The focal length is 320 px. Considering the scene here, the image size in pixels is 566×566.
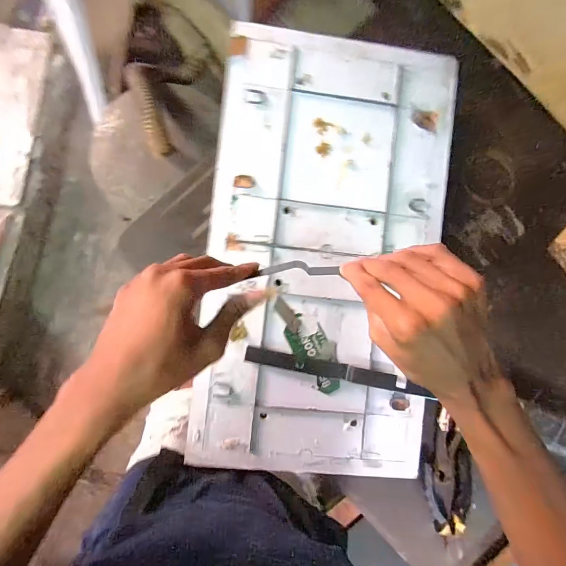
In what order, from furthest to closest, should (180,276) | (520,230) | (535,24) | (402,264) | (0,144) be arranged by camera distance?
(0,144), (520,230), (535,24), (402,264), (180,276)

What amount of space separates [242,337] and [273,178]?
22.9cm

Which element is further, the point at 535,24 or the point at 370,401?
the point at 370,401

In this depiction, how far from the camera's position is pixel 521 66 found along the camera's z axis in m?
0.31

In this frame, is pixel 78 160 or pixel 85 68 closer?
pixel 85 68

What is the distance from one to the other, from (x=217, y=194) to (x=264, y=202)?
0.07 meters

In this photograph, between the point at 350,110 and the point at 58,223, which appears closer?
the point at 350,110

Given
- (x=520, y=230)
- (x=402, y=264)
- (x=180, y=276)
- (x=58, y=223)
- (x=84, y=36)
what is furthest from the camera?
(x=58, y=223)

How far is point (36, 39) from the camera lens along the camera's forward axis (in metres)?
1.05

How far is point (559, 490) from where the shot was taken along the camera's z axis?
0.775 ft

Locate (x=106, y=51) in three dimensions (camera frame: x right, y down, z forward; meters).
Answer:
(-0.568, -0.748, 1.041)

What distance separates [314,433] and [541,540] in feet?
0.88

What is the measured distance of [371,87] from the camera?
486 mm

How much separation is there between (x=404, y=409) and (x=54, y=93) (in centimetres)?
146.0

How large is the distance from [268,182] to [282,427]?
1.148 feet

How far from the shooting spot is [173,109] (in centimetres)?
82.3

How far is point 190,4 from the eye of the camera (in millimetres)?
769

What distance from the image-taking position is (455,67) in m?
0.48

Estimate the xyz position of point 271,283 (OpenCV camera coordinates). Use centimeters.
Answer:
(-1.6, 0.0, 46.3)

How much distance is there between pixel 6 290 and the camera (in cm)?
107.0

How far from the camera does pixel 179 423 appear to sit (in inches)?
20.12

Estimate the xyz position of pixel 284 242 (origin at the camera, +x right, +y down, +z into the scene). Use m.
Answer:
(0.002, -0.059, 0.469)

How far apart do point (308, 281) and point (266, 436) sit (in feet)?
0.74
